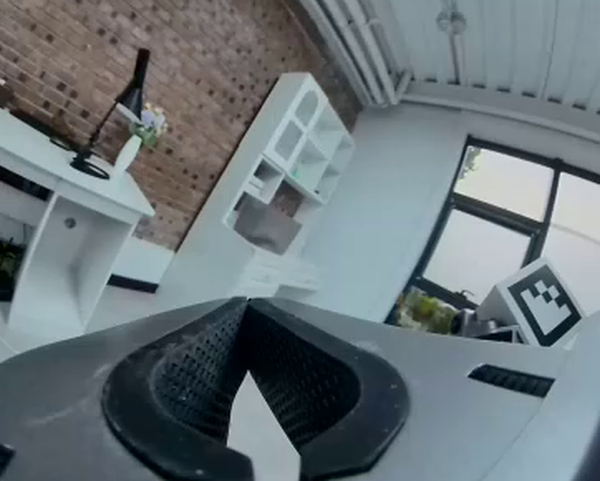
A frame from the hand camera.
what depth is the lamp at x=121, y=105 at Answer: Roughly 0.66 m.
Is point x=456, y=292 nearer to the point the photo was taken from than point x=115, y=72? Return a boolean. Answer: False
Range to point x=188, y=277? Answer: Roughly 1.51 m.
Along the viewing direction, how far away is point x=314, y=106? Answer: Roughly 1.61 m.
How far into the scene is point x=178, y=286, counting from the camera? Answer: Roughly 1.54 m.
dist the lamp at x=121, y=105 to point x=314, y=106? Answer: Roughly 1.30 m.
